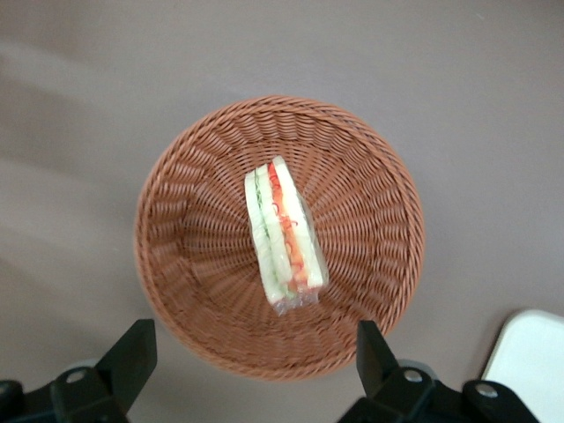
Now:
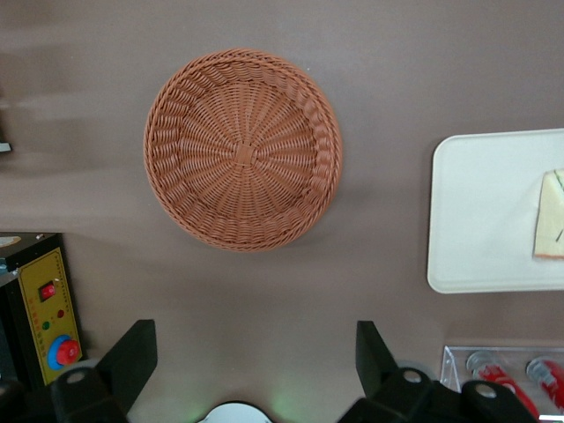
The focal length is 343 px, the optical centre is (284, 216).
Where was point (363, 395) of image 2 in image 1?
on the gripper
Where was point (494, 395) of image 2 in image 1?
on the gripper
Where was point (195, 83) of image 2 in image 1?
[257, 124]
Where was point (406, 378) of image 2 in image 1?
on the gripper
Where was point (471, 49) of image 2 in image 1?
out of view
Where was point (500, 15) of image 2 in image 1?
out of view
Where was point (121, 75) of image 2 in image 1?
[157, 71]
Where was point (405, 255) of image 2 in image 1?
out of view
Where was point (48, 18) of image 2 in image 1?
out of view
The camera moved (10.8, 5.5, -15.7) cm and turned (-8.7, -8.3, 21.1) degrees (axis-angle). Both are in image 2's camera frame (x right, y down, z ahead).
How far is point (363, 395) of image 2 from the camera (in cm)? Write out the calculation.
In image 1: it moves with the camera, so can't triangulate
Depth by eye ≈ 66.7 cm
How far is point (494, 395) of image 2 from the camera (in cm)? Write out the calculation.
In image 1: it moves with the camera, so can't triangulate
Depth by eye ≈ 9.2 cm
